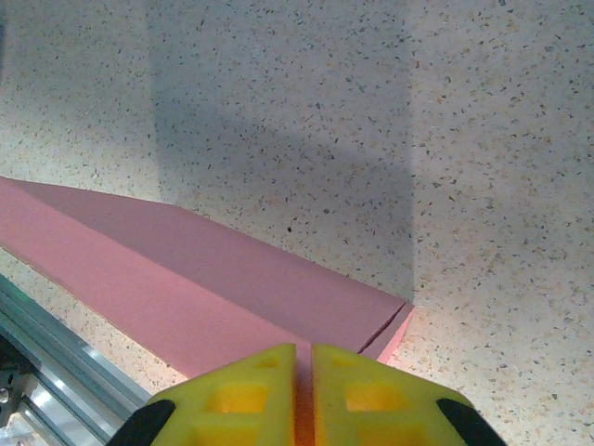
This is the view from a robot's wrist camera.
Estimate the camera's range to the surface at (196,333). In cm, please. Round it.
It's roughly 12 cm from the lens.
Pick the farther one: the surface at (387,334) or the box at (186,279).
The surface at (387,334).
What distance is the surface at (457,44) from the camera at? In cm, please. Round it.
It's about 22 cm away.
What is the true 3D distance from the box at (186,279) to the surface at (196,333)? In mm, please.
I'd say 20 mm.
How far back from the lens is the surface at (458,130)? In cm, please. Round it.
22 cm or so.
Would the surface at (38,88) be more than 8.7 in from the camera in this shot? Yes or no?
Yes
